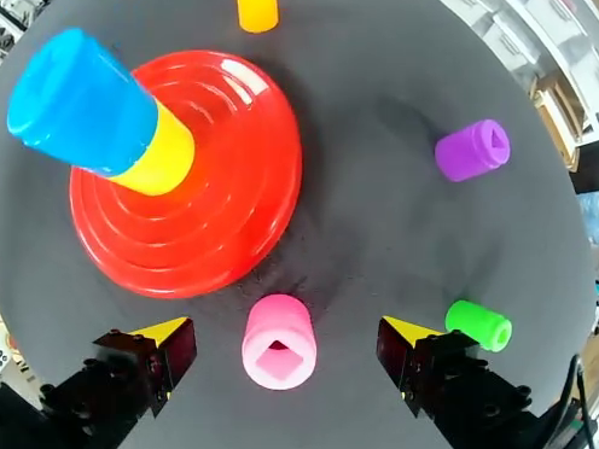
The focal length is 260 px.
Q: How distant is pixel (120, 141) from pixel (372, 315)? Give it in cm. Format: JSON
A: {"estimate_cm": 17.3}
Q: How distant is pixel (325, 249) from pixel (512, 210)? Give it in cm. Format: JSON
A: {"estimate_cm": 18.1}
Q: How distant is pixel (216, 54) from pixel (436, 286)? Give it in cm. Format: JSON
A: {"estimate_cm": 22.3}
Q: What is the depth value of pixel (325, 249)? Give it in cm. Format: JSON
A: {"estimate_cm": 16.0}
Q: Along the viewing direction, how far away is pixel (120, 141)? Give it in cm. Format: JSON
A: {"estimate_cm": 7.5}
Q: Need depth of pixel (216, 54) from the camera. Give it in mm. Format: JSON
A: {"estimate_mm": 136}
